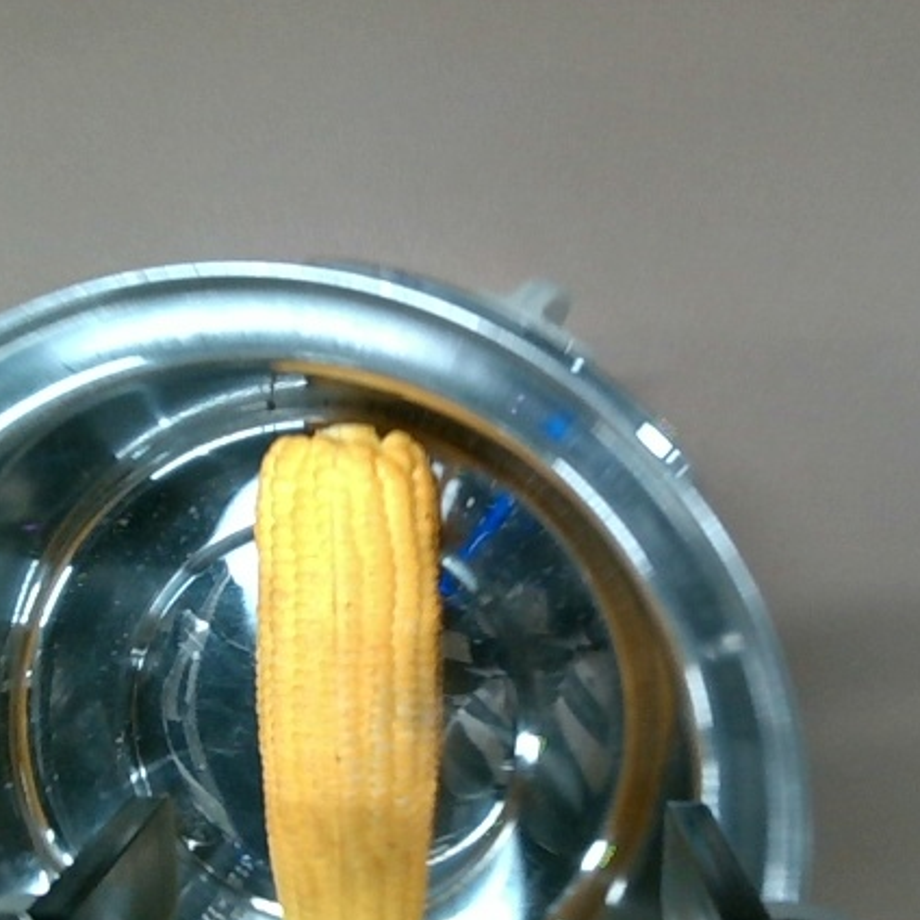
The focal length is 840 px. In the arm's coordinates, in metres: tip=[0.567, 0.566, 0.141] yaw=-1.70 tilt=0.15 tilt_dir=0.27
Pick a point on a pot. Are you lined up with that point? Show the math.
Pot: at (87, 667)
Where the gripper would land: (465, 708)
Gap right in the image ≈ -0.119 m
Gap up in the image ≈ 0.016 m
Image right, in the arm's axes = (cos(yaw), sin(yaw)) = (cos(-1.70), sin(-1.70)) = (-0.129, -0.992)
Image up, in the arm's axes = (-sin(yaw), cos(yaw)) = (0.992, -0.129)
Move = gap right · image right + gap up · image up = -0.119 · (-0.129, -0.992) + 0.016 · (0.992, -0.129) = (0.031, 0.116) m
New position = tip + move = (0.567, 0.566) + (0.031, 0.116) = (0.598, 0.682) m
Distance to move = √(0.031² + 0.116²) = 0.120 m
Lined up (within 0.02 m)? 0.120 ≥ 0.02, so no
